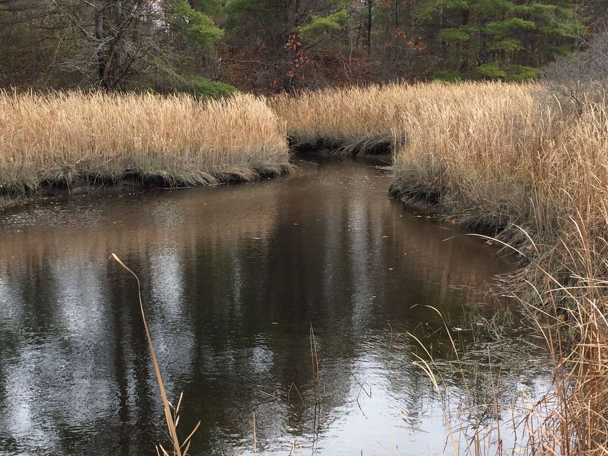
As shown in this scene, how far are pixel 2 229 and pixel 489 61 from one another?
23282 millimetres

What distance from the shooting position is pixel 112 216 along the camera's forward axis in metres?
10.1

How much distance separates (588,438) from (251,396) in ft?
7.47

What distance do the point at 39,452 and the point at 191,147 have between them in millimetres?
9904

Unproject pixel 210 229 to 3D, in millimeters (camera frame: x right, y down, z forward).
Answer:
(-1149, 22, 9260)

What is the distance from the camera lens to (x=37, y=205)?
430 inches

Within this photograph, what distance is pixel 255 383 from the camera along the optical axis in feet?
14.6

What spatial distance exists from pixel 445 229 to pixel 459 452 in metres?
6.01

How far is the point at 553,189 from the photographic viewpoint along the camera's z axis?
6.92 m

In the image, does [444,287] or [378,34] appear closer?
[444,287]

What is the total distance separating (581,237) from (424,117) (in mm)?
7125

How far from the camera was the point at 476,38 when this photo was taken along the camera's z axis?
28.1 meters

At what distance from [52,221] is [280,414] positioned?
661 cm

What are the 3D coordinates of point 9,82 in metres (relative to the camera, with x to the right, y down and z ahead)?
(-7.89, -3.91, 20.03)

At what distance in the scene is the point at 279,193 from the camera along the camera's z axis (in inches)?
479

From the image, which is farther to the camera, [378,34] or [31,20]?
[378,34]

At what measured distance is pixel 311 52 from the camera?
93.1 feet

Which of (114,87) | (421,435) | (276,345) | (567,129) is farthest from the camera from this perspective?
(114,87)

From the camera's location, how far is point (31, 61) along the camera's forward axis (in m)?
20.9

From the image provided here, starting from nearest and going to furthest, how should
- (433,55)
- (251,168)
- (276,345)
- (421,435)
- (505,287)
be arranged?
(421,435) < (276,345) < (505,287) < (251,168) < (433,55)

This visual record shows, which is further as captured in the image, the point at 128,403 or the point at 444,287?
the point at 444,287

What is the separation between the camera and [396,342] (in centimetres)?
518

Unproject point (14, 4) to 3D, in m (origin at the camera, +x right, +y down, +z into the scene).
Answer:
(-7.89, -6.09, 20.42)
